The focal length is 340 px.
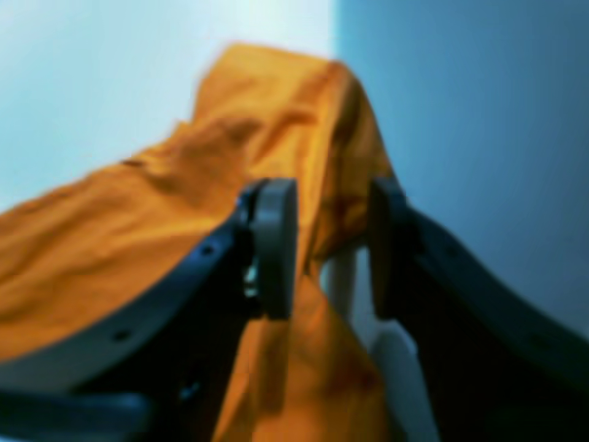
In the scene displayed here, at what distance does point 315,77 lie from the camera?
7.54 inches

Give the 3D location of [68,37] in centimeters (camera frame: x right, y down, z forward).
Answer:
(-19.7, -16.1, 31.5)

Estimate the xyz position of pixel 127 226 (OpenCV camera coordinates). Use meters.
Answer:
(-0.098, 0.004, 0.212)

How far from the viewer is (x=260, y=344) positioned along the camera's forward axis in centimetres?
16.6

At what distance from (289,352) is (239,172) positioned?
100mm

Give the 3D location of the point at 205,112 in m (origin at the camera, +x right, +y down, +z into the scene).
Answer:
(-0.053, -0.067, 0.213)

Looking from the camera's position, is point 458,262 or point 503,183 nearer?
point 458,262

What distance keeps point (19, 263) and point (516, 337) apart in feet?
0.892

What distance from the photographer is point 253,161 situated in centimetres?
19.2

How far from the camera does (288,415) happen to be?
0.530ft

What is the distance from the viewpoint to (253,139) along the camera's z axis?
7.58 inches

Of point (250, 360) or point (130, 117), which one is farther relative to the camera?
point (130, 117)

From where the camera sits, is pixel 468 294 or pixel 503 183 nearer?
pixel 468 294

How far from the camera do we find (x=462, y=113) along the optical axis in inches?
7.47

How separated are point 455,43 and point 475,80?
0.094 feet

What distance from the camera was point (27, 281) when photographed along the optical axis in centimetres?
22.2

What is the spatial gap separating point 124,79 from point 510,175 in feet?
0.944

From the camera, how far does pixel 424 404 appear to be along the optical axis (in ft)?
0.510

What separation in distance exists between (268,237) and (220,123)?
126mm

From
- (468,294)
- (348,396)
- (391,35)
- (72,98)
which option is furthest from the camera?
(72,98)

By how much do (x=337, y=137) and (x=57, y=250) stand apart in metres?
0.185

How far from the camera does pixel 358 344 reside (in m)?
0.160

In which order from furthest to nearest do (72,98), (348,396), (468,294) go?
(72,98)
(348,396)
(468,294)
